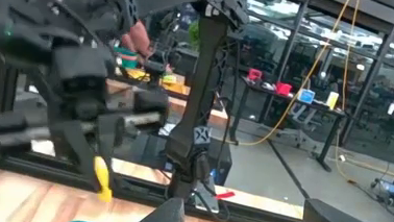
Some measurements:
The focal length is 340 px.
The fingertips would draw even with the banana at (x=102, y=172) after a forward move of 21.9 cm.
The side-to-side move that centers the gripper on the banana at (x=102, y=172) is 13.0 cm to the left.
